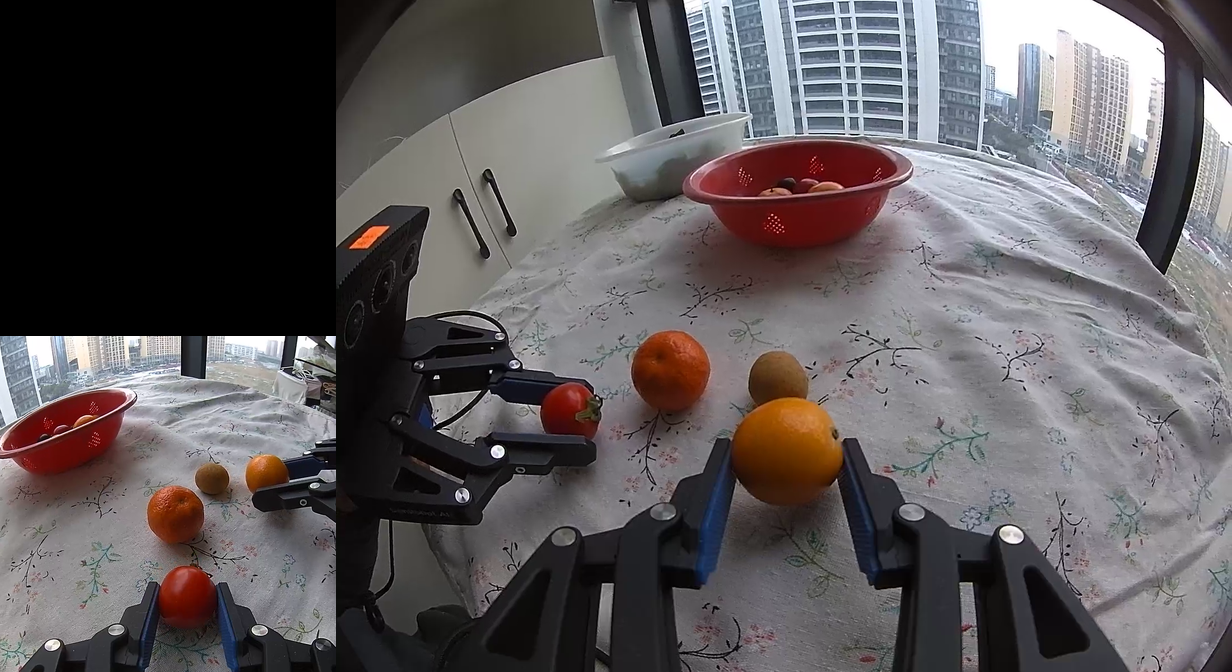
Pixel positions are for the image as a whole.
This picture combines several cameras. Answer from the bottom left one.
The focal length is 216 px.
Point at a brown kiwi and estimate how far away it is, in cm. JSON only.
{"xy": [211, 478], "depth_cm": 18.8}
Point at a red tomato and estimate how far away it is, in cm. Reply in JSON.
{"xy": [187, 596], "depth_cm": 10.8}
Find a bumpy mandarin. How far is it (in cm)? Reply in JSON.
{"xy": [175, 514], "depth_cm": 14.7}
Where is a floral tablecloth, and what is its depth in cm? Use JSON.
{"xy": [54, 529], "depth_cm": 17.6}
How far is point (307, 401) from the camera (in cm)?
134.0
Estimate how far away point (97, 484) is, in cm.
21.2
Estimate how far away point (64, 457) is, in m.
0.20
